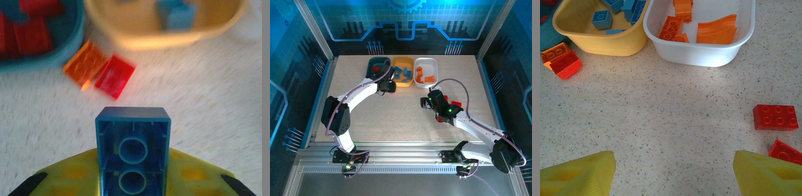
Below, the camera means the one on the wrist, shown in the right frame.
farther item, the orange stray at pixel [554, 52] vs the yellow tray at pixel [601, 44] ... The orange stray.
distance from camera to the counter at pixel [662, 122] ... 24.7 centimeters.
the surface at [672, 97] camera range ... 26.2 centimeters.
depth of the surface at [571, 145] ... 24.7 centimeters.
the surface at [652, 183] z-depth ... 21.4 centimeters.
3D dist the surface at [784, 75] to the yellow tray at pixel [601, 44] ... 30.4 centimeters.
